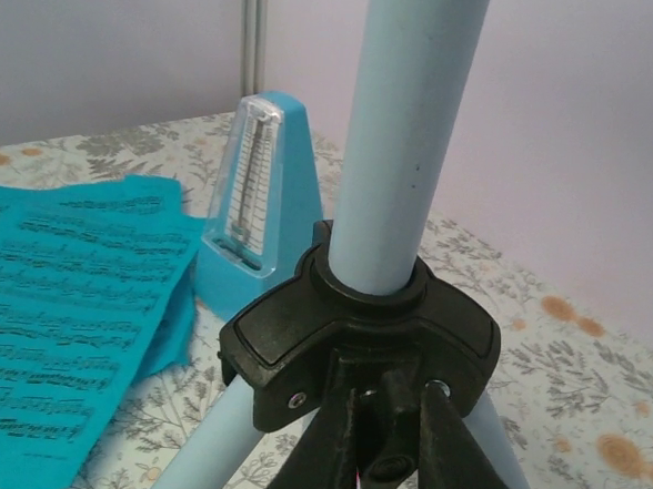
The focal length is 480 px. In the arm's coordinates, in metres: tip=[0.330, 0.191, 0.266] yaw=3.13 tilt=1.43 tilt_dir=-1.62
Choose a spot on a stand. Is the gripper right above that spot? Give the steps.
Stand: at (362, 343)
Going straight down, the gripper lands at: (392, 417)
Error right in the picture ≈ -0.008 m
Error up in the picture ≈ 0.009 m
Picture right, in the arm's axes = (cos(yaw), sin(yaw)) = (cos(3.13), sin(3.13)) = (-1.000, 0.012)
Picture up, in the arm's axes = (-sin(yaw), cos(yaw)) = (-0.012, -1.000)
Move = error right × picture right + error up × picture up = -0.008 × (-1.000, 0.012) + 0.009 × (-0.012, -1.000) = (0.008, -0.009) m
Goal = tip + move = (0.330, 0.191) + (0.008, -0.009) = (0.338, 0.182) m
Distance to move = √(0.008² + (-0.009)²) = 0.012 m
Lined up (within 0.02 m)? 0.012 < 0.02, so yes
